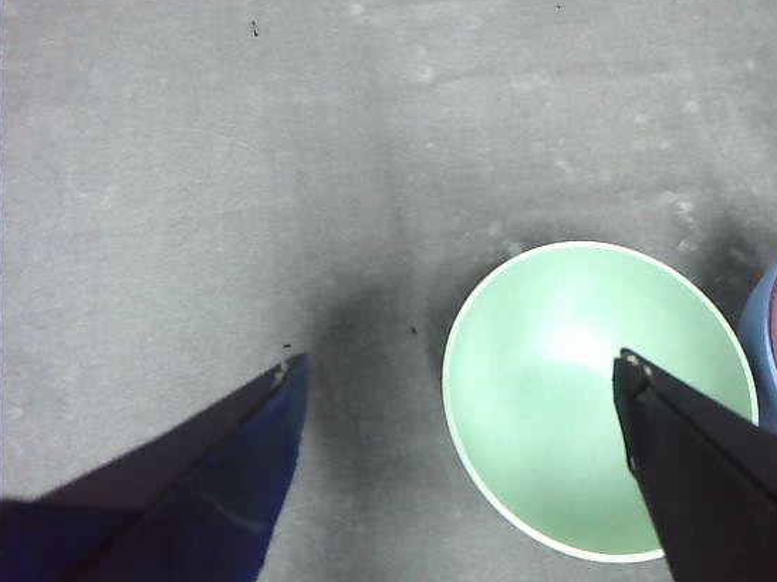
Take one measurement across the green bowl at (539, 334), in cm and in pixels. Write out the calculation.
True span ≈ 14.9 cm
Edges: (502, 514), (674, 271)
Span in pixels = sqrt((674 - 502)^2 + (514 - 271)^2) = 298 px
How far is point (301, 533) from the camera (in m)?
0.333
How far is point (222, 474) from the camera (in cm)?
9.3
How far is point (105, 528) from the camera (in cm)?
6.9
